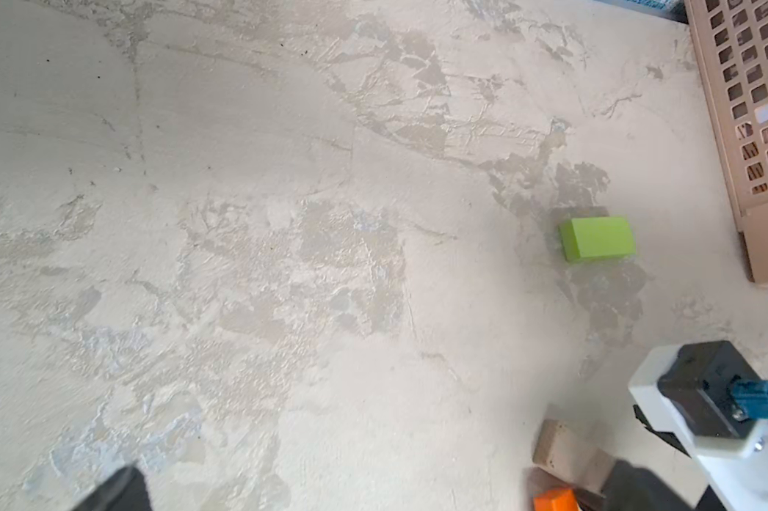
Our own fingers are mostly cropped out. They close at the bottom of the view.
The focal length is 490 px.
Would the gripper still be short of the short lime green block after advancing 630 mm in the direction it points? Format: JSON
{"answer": false}
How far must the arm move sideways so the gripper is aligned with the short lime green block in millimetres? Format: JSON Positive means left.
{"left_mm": -155}
